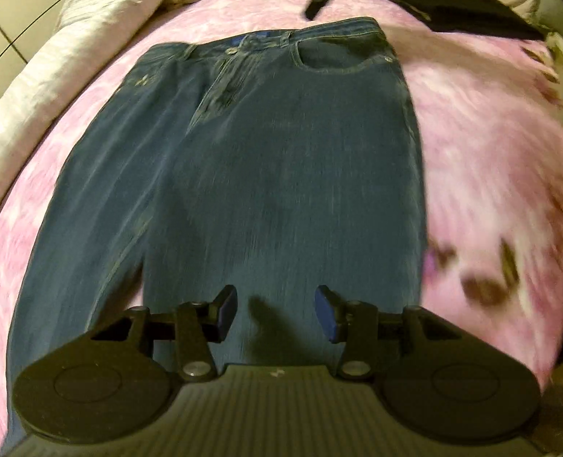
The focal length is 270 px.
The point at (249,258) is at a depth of 0.20 meters.
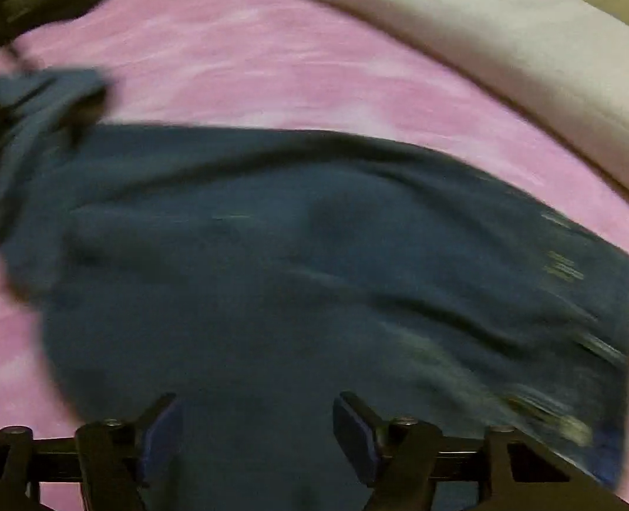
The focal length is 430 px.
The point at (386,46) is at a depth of 0.54 meters.
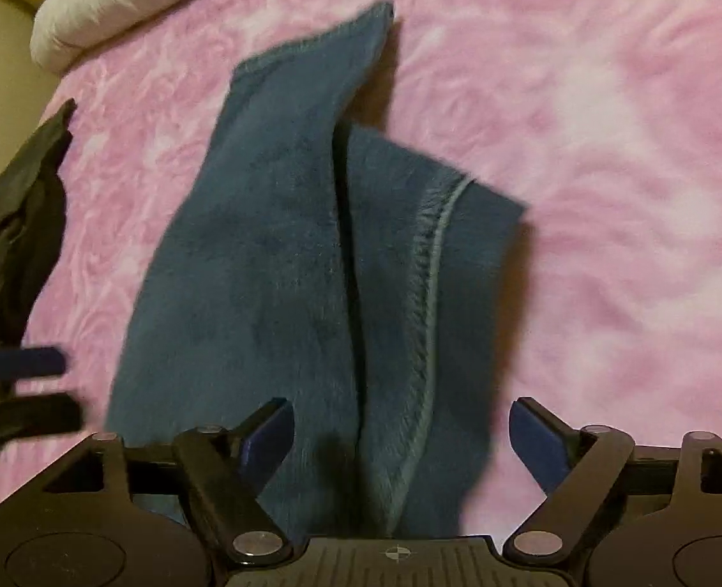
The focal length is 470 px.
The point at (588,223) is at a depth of 0.17 meters.
